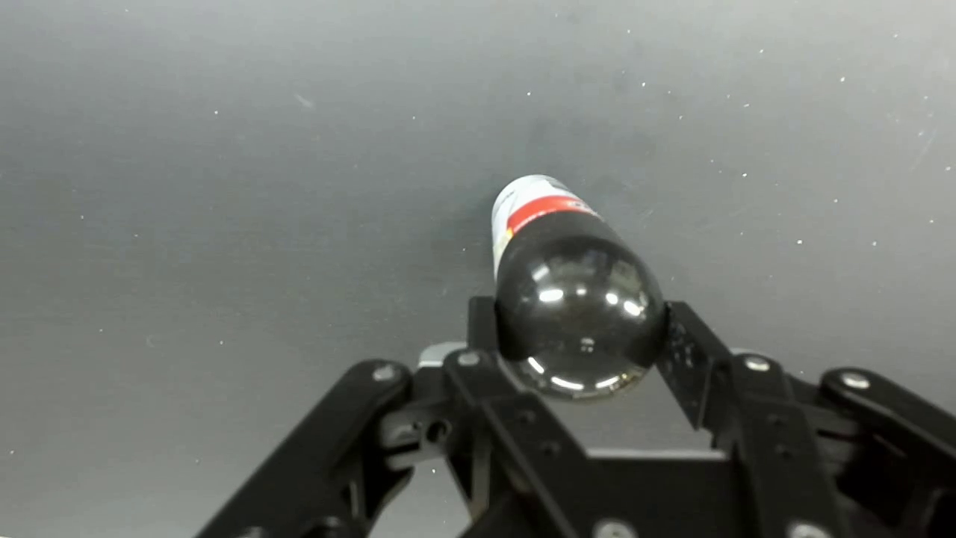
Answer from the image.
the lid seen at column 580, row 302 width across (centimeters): 5
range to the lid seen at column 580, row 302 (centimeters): 15
